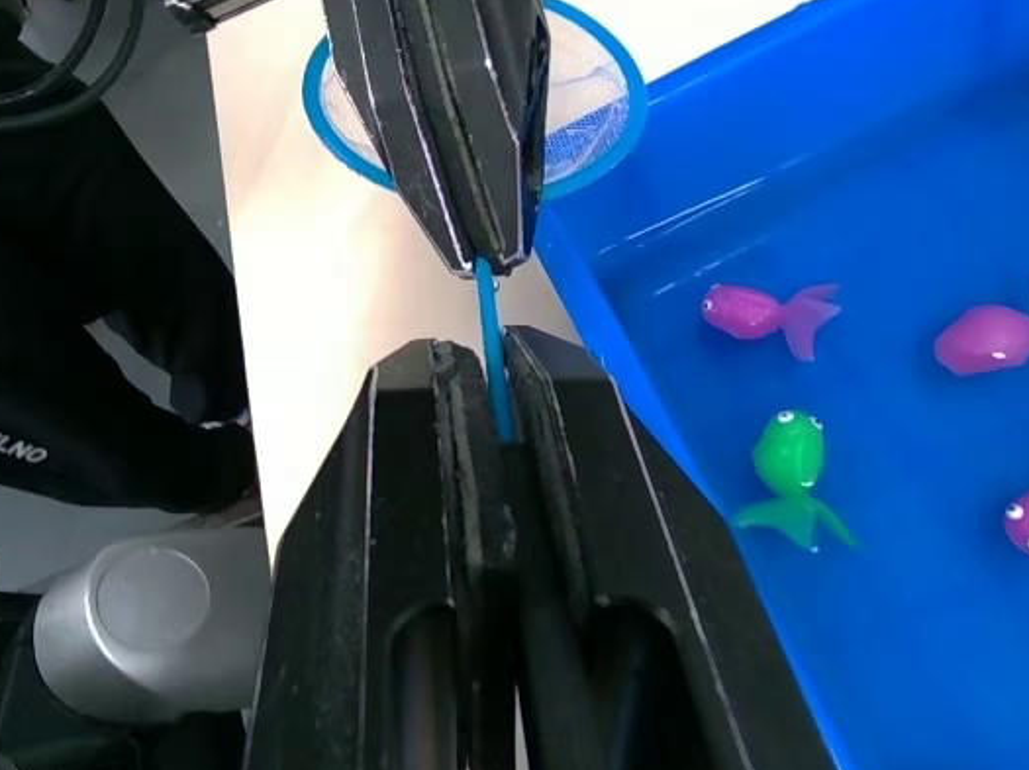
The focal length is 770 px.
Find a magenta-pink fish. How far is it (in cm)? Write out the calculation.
Location: (739, 310)
Endpoints: (708, 323), (826, 323)
Span in the image = 826 - 708 = 118 px
Real span ~ 3.6 cm
Distance = focal length * real span / span in the image = 770 * 3.6 / 118 = 23.5 cm
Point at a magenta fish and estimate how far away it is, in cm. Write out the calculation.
Location: (992, 337)
Endpoints: (986, 304), (1021, 365)
Span in the image = sqrt((1021 - 986)**2 + (365 - 304)**2) = 70 px
Real span ~ 1.9 cm
Distance = focal length * real span / span in the image = 770 * 1.9 / 70 = 20.9 cm
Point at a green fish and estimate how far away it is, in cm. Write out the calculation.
Location: (790, 445)
Endpoints: (793, 539), (822, 437)
Span in the image = sqrt((822 - 793)**2 + (539 - 437)**2) = 106 px
Real span ~ 2.9 cm
Distance = focal length * real span / span in the image = 770 * 2.9 / 106 = 21.1 cm
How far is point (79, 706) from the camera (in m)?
0.344
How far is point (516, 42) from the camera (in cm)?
11.1
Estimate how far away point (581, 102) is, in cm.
16.0
